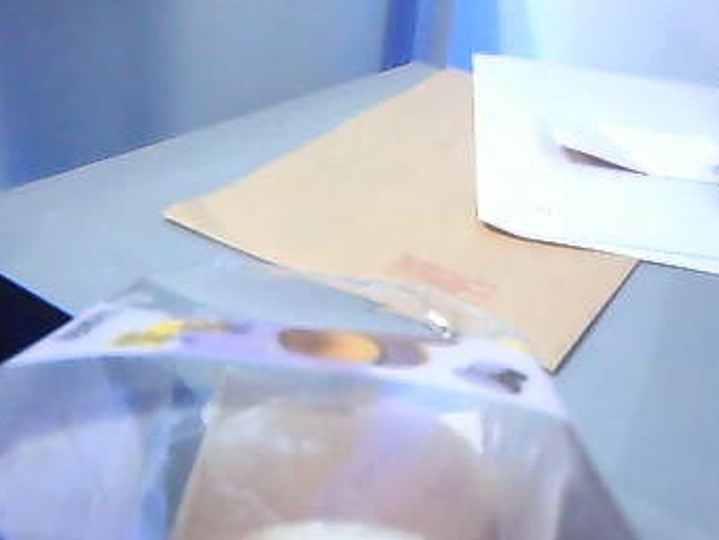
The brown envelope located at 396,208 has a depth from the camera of 36 cm.
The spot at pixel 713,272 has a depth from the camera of 34 cm.
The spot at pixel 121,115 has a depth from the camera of 59 cm.
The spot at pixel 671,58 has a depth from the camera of 74 cm.
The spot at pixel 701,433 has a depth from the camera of 26 cm.
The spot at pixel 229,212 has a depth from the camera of 34 cm.
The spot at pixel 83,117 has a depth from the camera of 57 cm.
